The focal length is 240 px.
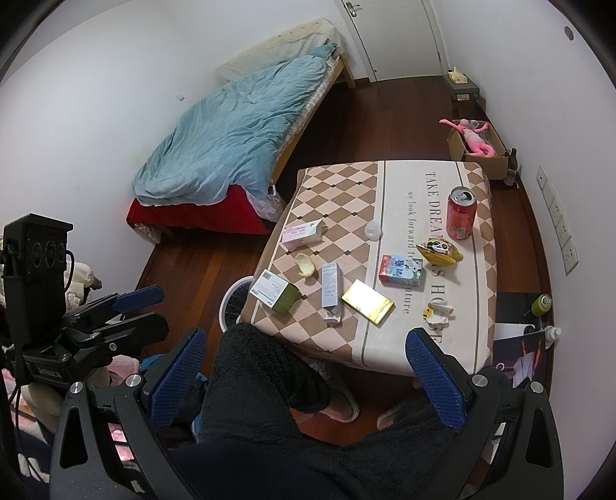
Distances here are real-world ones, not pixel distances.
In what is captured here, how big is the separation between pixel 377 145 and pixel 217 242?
51.61 inches

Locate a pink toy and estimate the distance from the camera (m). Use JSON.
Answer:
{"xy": [477, 144], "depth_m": 0.897}

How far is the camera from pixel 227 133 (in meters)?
1.170

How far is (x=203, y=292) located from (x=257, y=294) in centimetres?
97.3

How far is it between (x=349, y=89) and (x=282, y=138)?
5.926ft

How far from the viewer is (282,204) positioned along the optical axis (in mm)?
1070

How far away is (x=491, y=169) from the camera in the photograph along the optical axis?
34.24 inches

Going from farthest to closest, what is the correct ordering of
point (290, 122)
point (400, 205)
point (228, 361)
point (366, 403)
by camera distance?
point (290, 122), point (366, 403), point (400, 205), point (228, 361)

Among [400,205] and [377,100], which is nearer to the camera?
[400,205]

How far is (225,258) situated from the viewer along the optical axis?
4.893 feet

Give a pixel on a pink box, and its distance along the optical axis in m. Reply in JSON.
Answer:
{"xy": [302, 234], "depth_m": 0.709}

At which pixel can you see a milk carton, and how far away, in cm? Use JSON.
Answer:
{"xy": [400, 271], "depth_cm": 53.4}

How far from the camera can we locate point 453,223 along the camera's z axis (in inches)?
18.95

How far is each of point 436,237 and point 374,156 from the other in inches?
41.85

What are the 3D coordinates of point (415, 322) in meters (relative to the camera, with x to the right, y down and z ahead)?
(0.242, 0.136, 0.478)

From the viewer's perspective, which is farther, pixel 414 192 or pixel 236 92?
pixel 236 92

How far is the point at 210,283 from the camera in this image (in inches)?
56.91

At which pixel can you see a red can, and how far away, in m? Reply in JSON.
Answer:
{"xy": [461, 218], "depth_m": 0.452}

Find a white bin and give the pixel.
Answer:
[233,304]

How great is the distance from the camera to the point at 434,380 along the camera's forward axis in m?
0.087

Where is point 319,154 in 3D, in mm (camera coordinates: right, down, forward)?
(94, -791, 1622)

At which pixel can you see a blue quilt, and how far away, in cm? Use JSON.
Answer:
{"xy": [231, 131], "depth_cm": 114.1}

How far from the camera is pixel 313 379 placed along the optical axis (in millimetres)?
635
